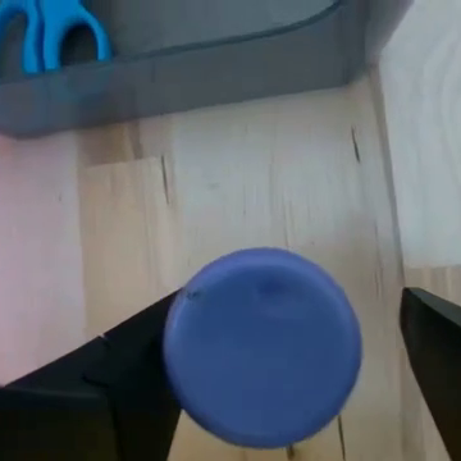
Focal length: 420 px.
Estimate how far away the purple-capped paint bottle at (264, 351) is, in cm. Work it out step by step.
Physical size: about 3.4 cm
Opposite edges: (191, 278), (332, 418)
Size in the image = sqrt((332 - 191)^2 + (418 - 278)^2) = 199 px
Distance = focal length * physical size / size in the image = 420 * 3.4 / 199 = 7.2 cm
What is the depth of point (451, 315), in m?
0.09
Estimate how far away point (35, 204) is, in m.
0.18
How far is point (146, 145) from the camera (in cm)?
17.8
